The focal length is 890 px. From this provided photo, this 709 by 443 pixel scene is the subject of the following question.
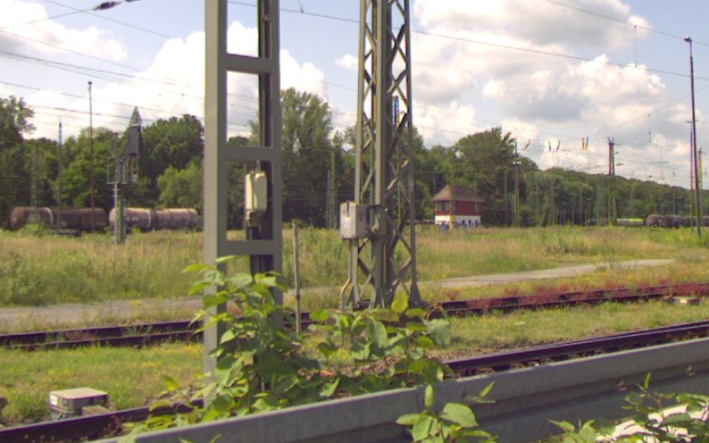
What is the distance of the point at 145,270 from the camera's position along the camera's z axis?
23.8m

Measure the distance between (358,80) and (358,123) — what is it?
642 millimetres

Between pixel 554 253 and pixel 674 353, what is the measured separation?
31895mm

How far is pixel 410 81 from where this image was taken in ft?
43.8

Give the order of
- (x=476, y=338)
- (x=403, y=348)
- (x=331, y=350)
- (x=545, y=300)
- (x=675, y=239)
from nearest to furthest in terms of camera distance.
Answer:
(x=331, y=350) → (x=403, y=348) → (x=476, y=338) → (x=545, y=300) → (x=675, y=239)

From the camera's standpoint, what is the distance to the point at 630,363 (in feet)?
33.3

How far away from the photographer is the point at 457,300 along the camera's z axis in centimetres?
1980

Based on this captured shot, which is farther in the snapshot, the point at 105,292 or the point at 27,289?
the point at 105,292

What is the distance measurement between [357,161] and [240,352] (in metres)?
3.40

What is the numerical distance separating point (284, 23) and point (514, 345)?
30.8 ft

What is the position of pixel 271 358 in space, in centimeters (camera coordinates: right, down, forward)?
(-104, 164, 1103)

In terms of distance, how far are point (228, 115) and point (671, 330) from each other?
36.7 feet

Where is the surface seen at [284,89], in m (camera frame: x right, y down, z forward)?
(-0.32, -0.58, 4.03)

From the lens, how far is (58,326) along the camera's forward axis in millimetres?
15577

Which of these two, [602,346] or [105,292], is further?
[105,292]

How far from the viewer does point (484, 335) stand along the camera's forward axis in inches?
537

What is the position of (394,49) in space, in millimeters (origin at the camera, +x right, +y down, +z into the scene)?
(600, -2555, 13637)

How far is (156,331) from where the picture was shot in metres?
13.9

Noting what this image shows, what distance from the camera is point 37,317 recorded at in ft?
49.3

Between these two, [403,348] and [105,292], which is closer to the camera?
[403,348]

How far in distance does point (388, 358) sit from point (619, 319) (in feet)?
20.2

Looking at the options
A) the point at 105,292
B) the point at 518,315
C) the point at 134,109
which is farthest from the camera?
the point at 134,109

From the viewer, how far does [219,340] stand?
1331cm
